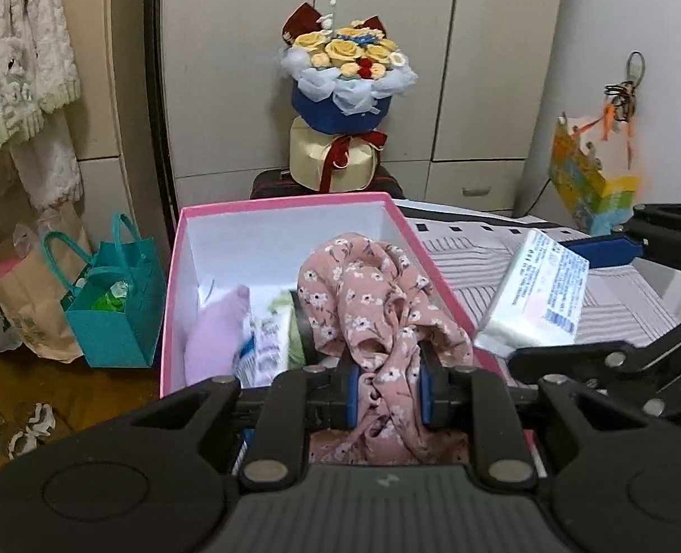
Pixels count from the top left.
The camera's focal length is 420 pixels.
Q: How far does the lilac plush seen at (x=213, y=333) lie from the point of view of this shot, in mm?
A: approximately 284 mm
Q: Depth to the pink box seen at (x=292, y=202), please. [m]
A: approximately 0.393 m
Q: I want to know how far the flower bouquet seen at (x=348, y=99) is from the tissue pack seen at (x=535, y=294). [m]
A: approximately 0.612 m
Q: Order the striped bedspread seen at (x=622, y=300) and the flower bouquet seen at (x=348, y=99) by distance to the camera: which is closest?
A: the striped bedspread
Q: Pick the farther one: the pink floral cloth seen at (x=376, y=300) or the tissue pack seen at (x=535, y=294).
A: the tissue pack
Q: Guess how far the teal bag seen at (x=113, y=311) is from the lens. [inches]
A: approximately 31.8 in
